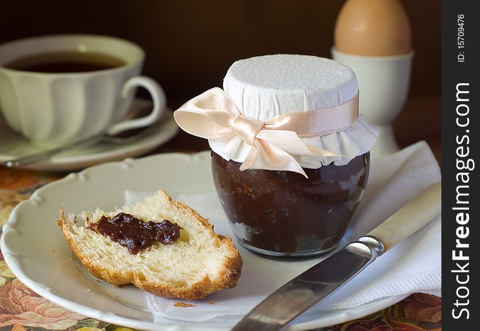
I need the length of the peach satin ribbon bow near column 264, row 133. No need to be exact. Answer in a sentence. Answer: Measured end to end, the peach satin ribbon bow near column 264, row 133 is approximately 8 cm.
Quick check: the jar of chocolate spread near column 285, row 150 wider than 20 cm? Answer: no
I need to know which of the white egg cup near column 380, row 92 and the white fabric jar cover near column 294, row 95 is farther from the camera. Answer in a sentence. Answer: Of the white egg cup near column 380, row 92 and the white fabric jar cover near column 294, row 95, the more distant from the viewpoint is the white egg cup.
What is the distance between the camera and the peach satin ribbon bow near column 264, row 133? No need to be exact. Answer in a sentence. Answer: The peach satin ribbon bow near column 264, row 133 sits 42 cm from the camera.
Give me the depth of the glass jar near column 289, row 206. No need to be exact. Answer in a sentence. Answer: In camera coordinates, the glass jar near column 289, row 206 has a depth of 44 cm.
